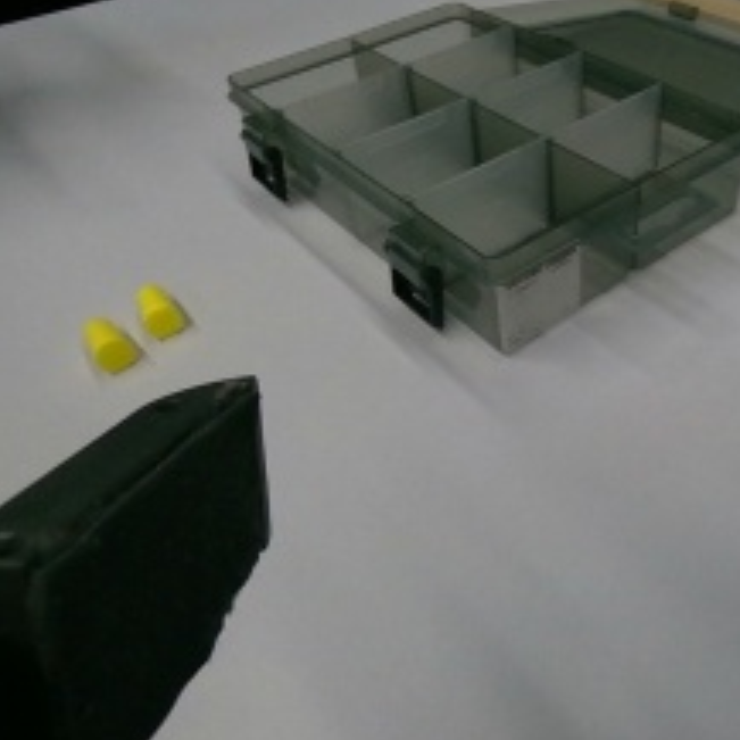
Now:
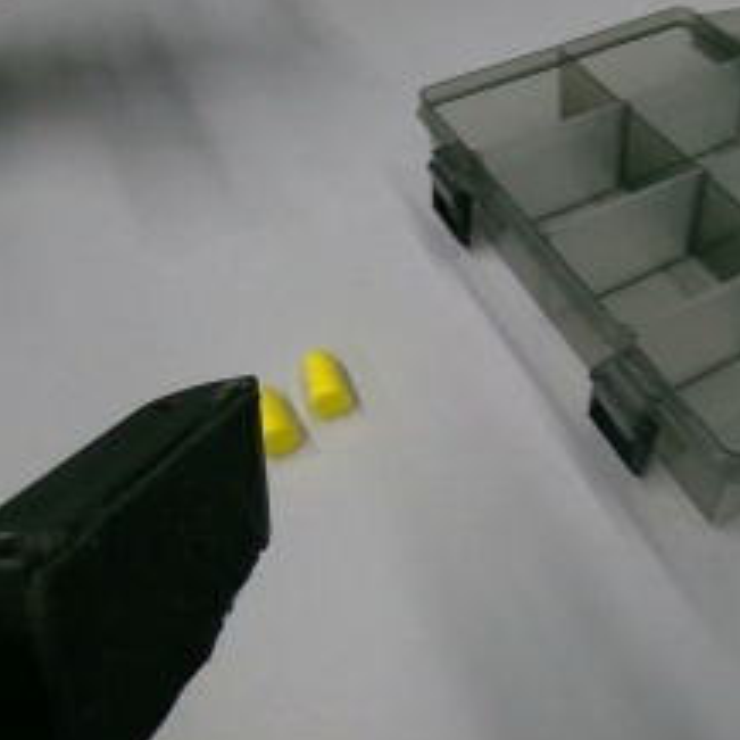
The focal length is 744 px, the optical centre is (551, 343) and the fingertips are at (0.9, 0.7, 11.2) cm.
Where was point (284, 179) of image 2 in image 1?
[113, 176]
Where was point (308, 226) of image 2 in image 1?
[137, 207]
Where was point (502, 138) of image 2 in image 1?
[303, 98]
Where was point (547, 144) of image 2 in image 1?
[343, 101]
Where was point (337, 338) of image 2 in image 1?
[167, 279]
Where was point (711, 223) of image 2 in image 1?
[488, 142]
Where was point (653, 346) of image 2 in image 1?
[427, 206]
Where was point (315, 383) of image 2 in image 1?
[146, 305]
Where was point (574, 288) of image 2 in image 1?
[362, 183]
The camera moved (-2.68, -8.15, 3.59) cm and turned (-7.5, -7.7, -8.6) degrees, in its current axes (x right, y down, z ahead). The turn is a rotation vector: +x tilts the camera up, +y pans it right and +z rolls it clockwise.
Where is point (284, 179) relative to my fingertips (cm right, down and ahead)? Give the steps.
In image 1: (113, 176)
Lens distortion: small
Corrected for the turn = (113, 176) rotated by (7.5, 7.7, 8.6) degrees = (258, 29)
Shift in y = 29 − 179 = -150 px
Pixels from centre = 29 − 343 = -314 px
Depth = (focal length × move down − pixels from centre × move ahead) ÷ shift = (744 × (-8.15) − (-314) × 3.59) ÷ (-150) = (-6063.6 − (-1127.26)) ÷ (-150) = -4936.34 ÷ (-150) = 32.9 cm
Right of the camera = (x − centre x) × depth ÷ focal length = (284 − 551) × 32.9 ÷ 744 = -11.8 cm
Down from the camera = (y − centre y) × depth ÷ focal length = (179 − 343) × 32.9 ÷ 744 = -7.3 cm
From the fingertips = (right, down, depth) − fingertips = (-11.8, -7.3, 32.9) − (0.9, 0.7, 11.2) = (-12.7, -8.0, 21.7) cm
Is that point where the fingertips would close? no
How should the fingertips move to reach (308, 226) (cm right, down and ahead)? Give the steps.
In image 1: (137, 207)
Lens distortion: small
Corrected for the turn = (137, 207) rotated by (7.5, 7.7, 8.6) degrees = (278, 63)
Shift in y = 63 − 226 = -163 px
Pixels from centre = 63 − 343 = -280 px
Depth = (focal length × move down − pixels from centre × move ahead) ÷ shift = (744 × (-8.15) − (-280) × 3.59) ÷ (-163) = (-6063.6 − (-1005.2)) ÷ (-163) = -5058.4 ÷ (-163) = 31.0 cm
Right of the camera = (x − centre x) × depth ÷ focal length = (308 − 551) × 31.0 ÷ 744 = -10.1 cm
Down from the camera = (y − centre y) × depth ÷ focal length = (226 − 343) × 31.0 ÷ 744 = -4.9 cm
From the fingertips = (right, down, depth) − fingertips = (-10.1, -4.9, 31.0) − (0.9, 0.7, 11.2) = (-11.0, -5.6, 19.8) cm
Is that point where the fingertips would close? no
